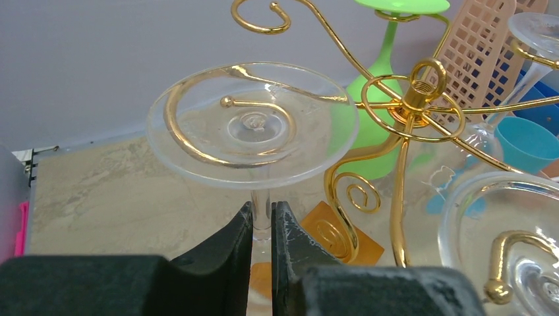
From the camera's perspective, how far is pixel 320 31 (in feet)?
1.88

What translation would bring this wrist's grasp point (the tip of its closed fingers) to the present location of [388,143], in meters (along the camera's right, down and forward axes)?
(0.073, -0.036, 0.027)

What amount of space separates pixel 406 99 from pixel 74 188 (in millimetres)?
514

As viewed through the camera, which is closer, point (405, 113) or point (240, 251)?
point (240, 251)

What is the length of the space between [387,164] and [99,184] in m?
0.45

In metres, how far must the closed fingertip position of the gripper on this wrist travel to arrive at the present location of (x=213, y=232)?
0.31

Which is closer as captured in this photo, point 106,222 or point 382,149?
point 382,149

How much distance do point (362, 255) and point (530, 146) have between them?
29.3cm

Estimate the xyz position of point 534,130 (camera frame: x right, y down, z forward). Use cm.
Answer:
(36.3, -4.4, 40.6)

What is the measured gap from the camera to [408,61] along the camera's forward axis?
755 mm

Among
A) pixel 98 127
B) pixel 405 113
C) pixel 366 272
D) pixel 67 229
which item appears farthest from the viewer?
pixel 98 127

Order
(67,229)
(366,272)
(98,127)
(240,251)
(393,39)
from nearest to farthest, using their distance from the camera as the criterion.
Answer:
(366,272)
(240,251)
(393,39)
(67,229)
(98,127)

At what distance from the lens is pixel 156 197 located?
0.46 meters

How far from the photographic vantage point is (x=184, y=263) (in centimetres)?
7.3

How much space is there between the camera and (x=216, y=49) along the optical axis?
0.51 m

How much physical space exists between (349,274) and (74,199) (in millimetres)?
534

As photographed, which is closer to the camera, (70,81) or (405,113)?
(405,113)

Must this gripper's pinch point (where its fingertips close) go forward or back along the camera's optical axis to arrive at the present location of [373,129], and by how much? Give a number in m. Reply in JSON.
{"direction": "forward", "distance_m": 0.113}

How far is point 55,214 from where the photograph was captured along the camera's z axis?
42.5cm

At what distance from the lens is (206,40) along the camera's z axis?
49.1 cm

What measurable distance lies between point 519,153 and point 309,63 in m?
0.41

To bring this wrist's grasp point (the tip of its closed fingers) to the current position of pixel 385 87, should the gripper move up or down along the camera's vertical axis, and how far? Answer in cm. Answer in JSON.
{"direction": "up", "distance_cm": 6.8}

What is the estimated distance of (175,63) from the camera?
498 millimetres

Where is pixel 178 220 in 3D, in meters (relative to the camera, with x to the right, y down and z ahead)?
(-0.163, 0.093, 0.436)

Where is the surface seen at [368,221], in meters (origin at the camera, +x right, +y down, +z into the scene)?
(0.140, 0.101, 0.467)

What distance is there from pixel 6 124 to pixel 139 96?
204 mm

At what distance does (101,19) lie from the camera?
0.41 m
